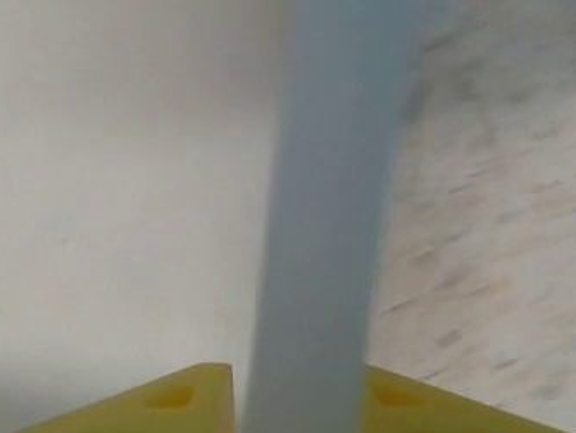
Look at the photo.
- depth reading for the surface at (x=219, y=159): 0.139 m
- the surface at (x=18, y=418) distance from lens: 0.154 m
- estimated depth of the surface at (x=150, y=54): 0.136 m
- the surface at (x=59, y=118) depth: 0.140 m
- distant one of the surface at (x=200, y=150), the surface at (x=402, y=404): The surface at (x=200, y=150)
- the surface at (x=526, y=144) range from camera: 0.132 m
